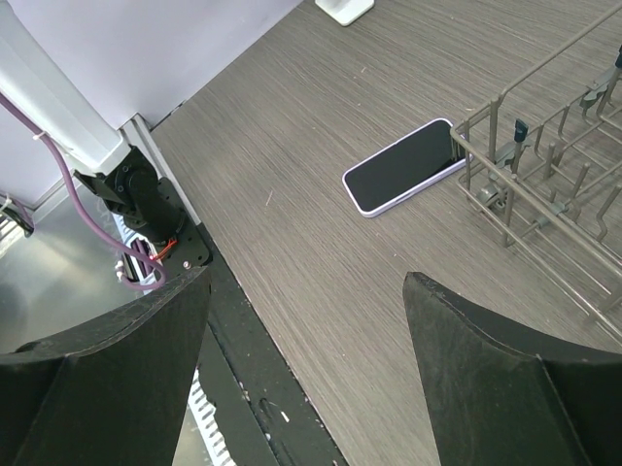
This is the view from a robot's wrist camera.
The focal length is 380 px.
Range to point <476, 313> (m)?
0.098 m
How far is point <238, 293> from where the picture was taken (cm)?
48.8 cm
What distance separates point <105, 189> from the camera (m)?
0.454 m
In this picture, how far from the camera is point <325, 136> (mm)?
543 mm
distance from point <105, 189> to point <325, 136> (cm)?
29.4 cm
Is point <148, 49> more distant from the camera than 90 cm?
Nope
